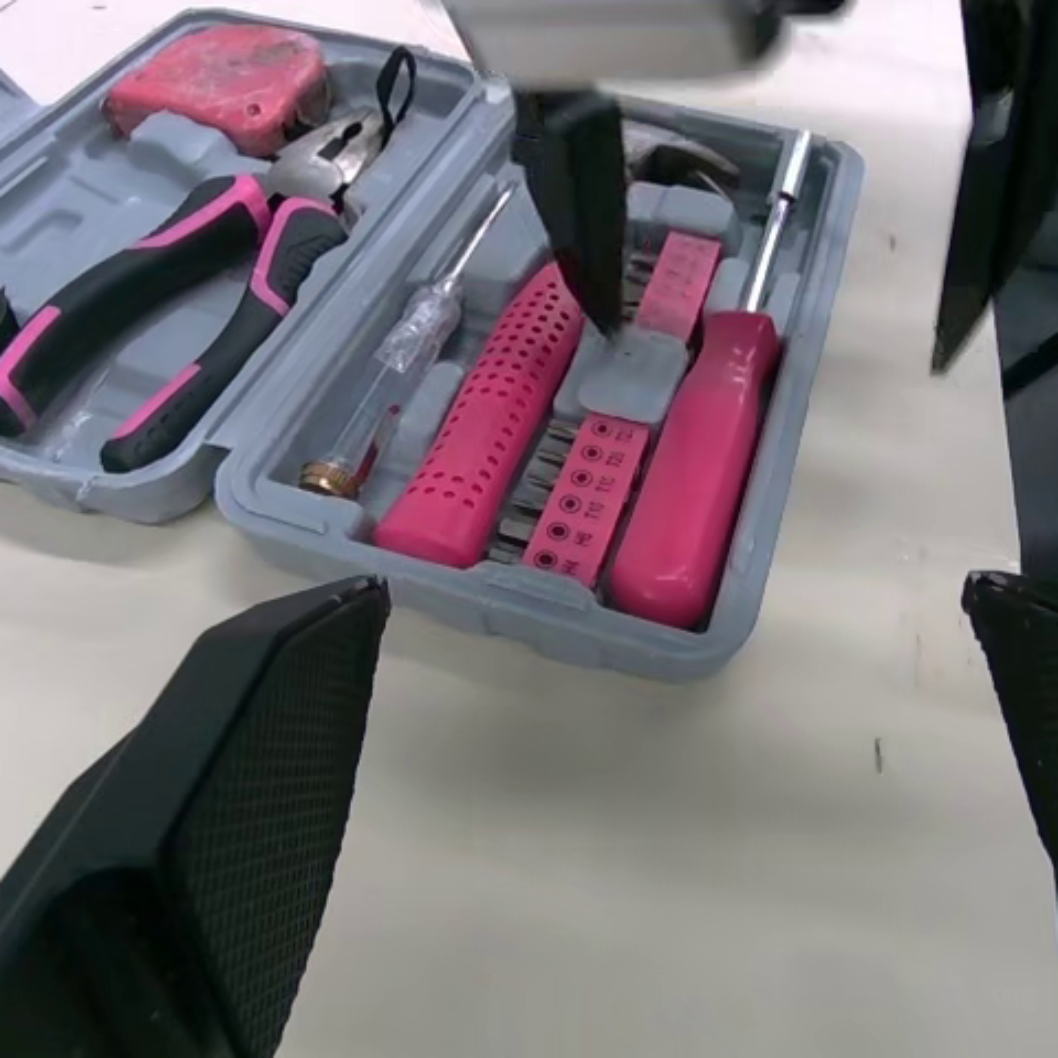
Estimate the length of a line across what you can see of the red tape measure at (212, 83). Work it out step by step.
Physical size ≈ 6.2 cm
Opposite edges: (131, 71), (330, 101)
Size in pixels = √((330 - 131)² + (101 - 71)²) = 201 px
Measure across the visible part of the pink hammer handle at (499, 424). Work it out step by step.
Physical size ≈ 2.2 cm
Opposite edges: (455, 398), (533, 444)
Size in pixels = √((533 - 455)² + (444 - 398)²) = 91 px
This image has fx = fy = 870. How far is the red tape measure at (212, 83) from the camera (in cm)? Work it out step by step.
Distance = focal length · physical size / size in pixels = 870 · 6.2 / 201 = 26.8 cm
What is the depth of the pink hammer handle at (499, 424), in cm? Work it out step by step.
Distance = focal length · physical size / size in pixels = 870 · 2.2 / 91 = 21.0 cm
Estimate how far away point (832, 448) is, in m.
0.23
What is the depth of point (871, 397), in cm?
24.0
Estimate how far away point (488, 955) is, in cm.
15.0
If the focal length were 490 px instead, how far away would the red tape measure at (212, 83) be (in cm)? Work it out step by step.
Distance = focal length · physical size / size in pixels = 490 · 6.2 / 201 = 15.1 cm
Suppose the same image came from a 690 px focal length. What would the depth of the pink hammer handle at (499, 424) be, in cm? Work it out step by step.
Distance = focal length · physical size / size in pixels = 690 · 2.2 / 91 = 16.7 cm
